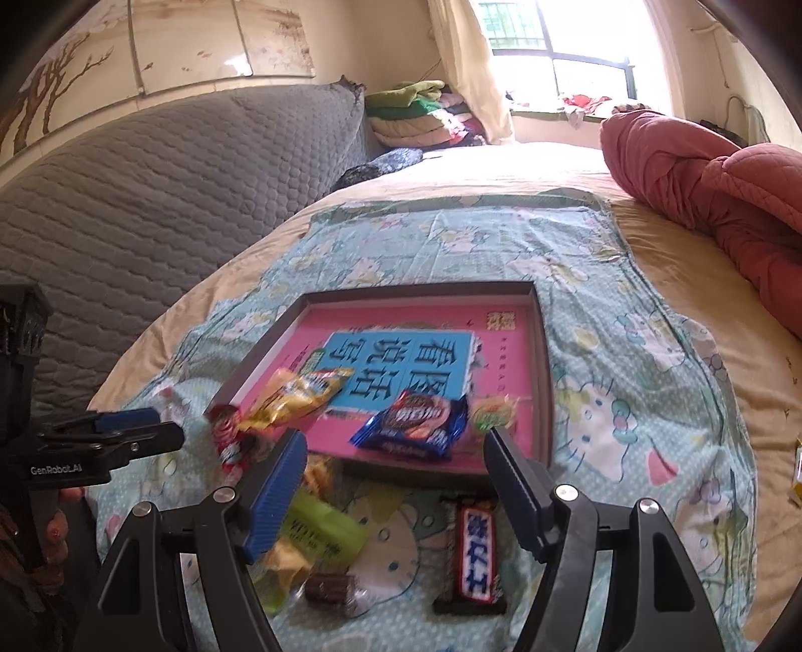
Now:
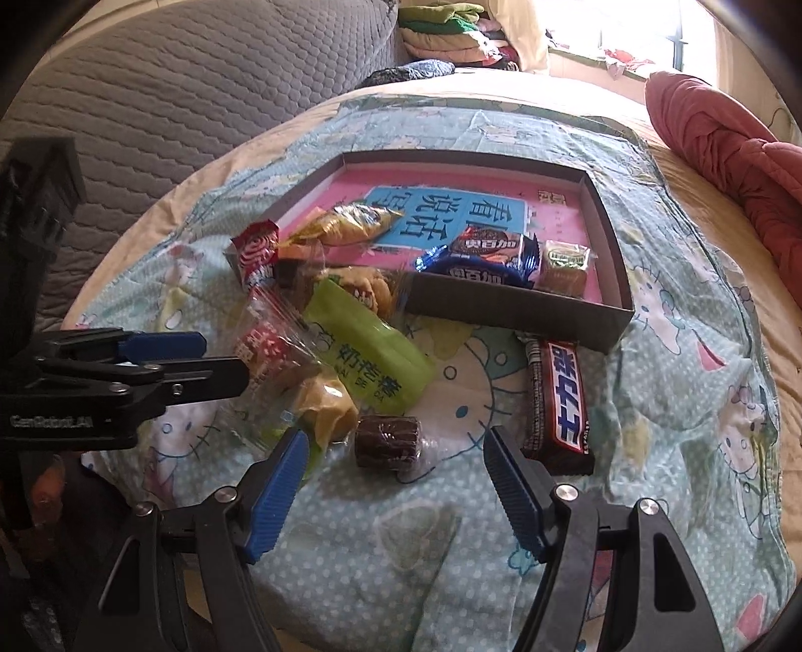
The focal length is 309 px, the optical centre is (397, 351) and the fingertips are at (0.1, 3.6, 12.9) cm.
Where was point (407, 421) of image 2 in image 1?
[340, 580]
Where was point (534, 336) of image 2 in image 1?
[458, 498]
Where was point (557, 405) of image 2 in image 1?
[465, 568]
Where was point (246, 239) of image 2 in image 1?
[215, 417]
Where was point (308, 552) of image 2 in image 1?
out of view
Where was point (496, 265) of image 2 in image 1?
[418, 442]
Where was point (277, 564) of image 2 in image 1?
out of view
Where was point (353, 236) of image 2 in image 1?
[303, 411]
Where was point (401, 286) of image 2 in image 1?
[335, 470]
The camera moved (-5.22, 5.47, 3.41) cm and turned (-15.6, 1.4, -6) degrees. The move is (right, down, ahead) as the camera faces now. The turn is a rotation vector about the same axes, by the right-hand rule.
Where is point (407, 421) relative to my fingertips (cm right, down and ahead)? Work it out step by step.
Match in image 1: (340, 580)
Lens distortion: too large to triangulate
Estimated depth ≈ 13.5 cm
Right of the camera = (x - centre x) × depth / focal length = (407 - 397) × 13.5 / 309 = 0.4 cm
Down from the camera = (y - centre y) × depth / focal length = (421 - 351) × 13.5 / 309 = 3.1 cm
Offset = (right, down, depth) - fingertips = (0.4, 3.1, 13.5) - (0.1, 3.6, 12.9) = (0.3, -0.5, 0.6) cm
Between the fingers? maybe
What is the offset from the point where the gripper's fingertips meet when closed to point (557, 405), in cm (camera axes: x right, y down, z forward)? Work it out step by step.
Match in image 1: (465, 568)
Lens distortion: too large to triangulate
Estimated depth ≈ 13.0 cm
Right of the camera ≈ 7.6 cm
Down from the camera ≈ 2.6 cm
Offset = (right, down, depth) - fingertips = (7.6, 2.6, 13.0) - (0.1, 3.6, 12.9) = (7.5, -1.0, 0.1) cm
Between the fingers? no
